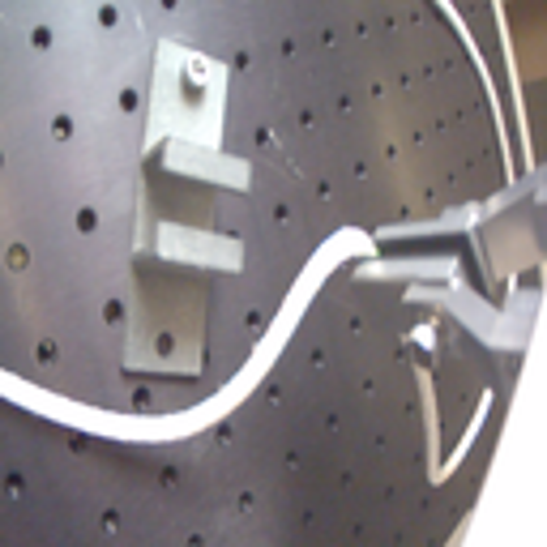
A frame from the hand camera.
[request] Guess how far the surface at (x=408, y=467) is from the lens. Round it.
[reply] 23 cm
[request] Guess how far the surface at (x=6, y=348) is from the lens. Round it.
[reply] 12 cm
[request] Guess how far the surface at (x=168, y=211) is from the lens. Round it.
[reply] 15 cm
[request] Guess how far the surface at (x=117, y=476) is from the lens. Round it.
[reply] 14 cm
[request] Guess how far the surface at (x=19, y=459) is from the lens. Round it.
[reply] 12 cm
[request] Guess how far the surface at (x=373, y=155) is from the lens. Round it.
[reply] 21 cm
